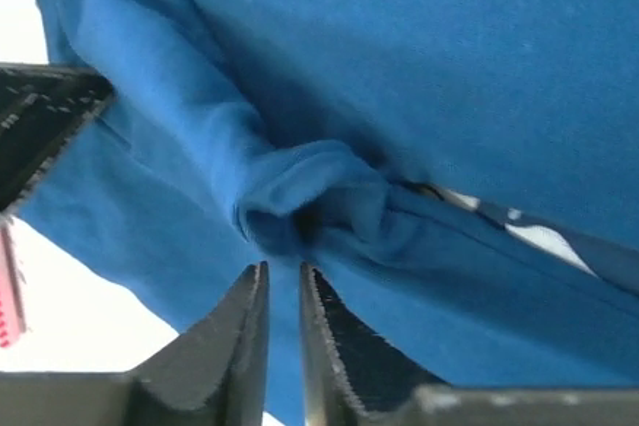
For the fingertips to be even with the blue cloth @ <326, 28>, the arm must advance 6 cm.
